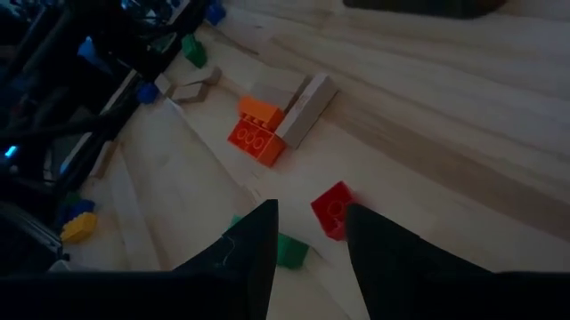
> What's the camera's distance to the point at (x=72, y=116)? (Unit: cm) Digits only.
85.9
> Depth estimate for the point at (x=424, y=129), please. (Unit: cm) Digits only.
22.7
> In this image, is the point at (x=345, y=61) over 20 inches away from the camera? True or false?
false
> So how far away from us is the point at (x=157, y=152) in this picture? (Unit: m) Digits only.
0.467
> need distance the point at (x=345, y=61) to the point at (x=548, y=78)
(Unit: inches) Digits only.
6.7
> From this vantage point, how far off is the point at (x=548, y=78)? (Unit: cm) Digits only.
19.2
